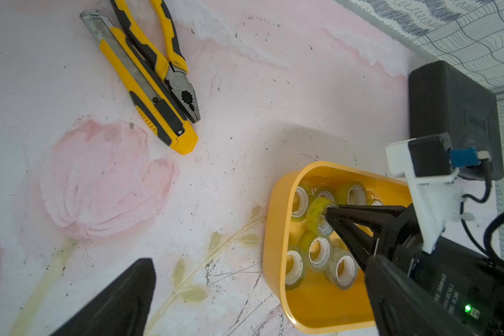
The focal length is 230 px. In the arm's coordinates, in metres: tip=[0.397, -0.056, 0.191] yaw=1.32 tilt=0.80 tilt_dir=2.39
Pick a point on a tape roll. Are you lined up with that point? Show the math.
Tape roll: at (315, 246)
Spot straight below the gripper: (190, 223)
Error right in the picture ≈ 0.167 m
Error up in the picture ≈ -0.037 m
Picture right, in the arm's axes = (cos(yaw), sin(yaw)) = (cos(1.32), sin(1.32)) = (0.248, 0.969)
Picture up, in the arm's axes = (-sin(yaw), cos(yaw)) = (-0.969, 0.248)
Move = error right × picture right + error up × picture up = 0.167 × (0.248, 0.969) + (-0.037) × (-0.969, 0.248) = (0.077, 0.153) m
Target = tip + move = (0.397, -0.056) + (0.077, 0.153) = (0.474, 0.097) m
Length of the move = √(0.077² + 0.153²) = 0.171 m
Lined up (within 0.02 m)? 0.171 ≥ 0.02, so no
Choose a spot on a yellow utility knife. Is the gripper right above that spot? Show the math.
Yellow utility knife: at (162, 116)
Spot straight below the gripper: (190, 223)
Error right in the picture ≈ -0.038 m
Error up in the picture ≈ 0.102 m
Picture right, in the arm's axes = (cos(yaw), sin(yaw)) = (cos(1.32), sin(1.32)) = (0.248, 0.969)
Picture up, in the arm's axes = (-sin(yaw), cos(yaw)) = (-0.969, 0.248)
Move = error right × picture right + error up × picture up = -0.038 × (0.248, 0.969) + 0.102 × (-0.969, 0.248) = (-0.108, -0.012) m
Target = tip + move = (0.397, -0.056) + (-0.108, -0.012) = (0.289, -0.068) m
Length of the move = √((-0.108)² + (-0.012)²) = 0.109 m
Lined up (within 0.02 m)? 0.109 ≥ 0.02, so no
